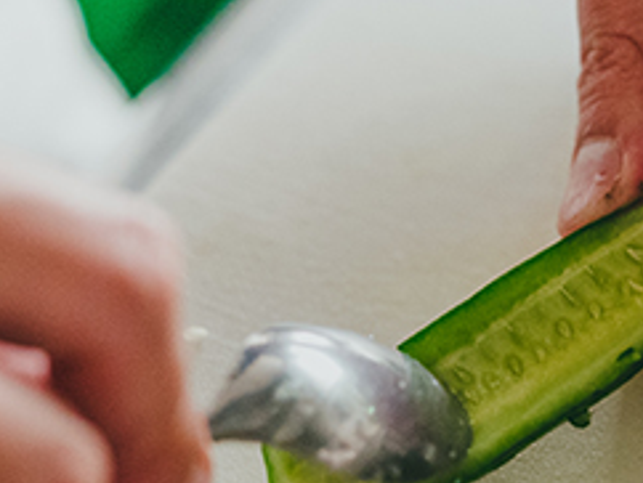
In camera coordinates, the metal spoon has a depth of 38.7 cm.
